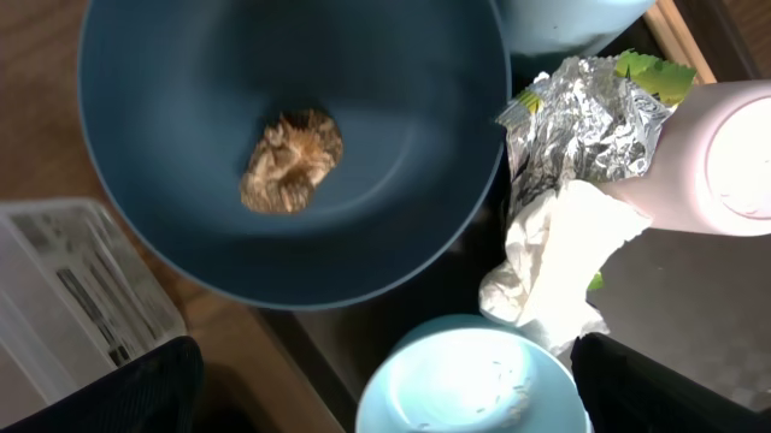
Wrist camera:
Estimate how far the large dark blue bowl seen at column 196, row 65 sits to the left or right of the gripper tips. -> left 10.4 centimeters
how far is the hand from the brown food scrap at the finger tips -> approx. 13.8 centimeters
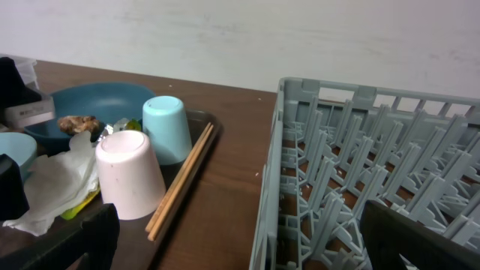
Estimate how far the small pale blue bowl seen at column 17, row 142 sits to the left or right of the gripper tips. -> left 28.5 centimeters
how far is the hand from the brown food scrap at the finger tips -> approx. 40.5 centimeters
